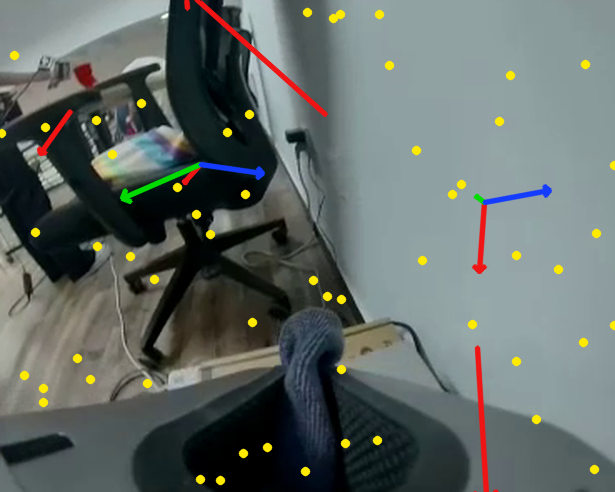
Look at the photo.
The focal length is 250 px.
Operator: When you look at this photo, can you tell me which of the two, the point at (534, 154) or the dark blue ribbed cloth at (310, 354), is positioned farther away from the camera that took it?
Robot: The point at (534, 154).
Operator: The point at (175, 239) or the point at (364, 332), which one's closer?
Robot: The point at (364, 332).
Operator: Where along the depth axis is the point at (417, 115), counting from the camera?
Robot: 21.3 cm.
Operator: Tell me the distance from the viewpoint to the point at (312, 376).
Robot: 8.5 cm.
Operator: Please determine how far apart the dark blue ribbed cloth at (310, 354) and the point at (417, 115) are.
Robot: 23.0 cm.
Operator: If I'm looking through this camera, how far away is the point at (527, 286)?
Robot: 14.2 cm.
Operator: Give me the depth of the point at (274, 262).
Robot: 91.3 cm.
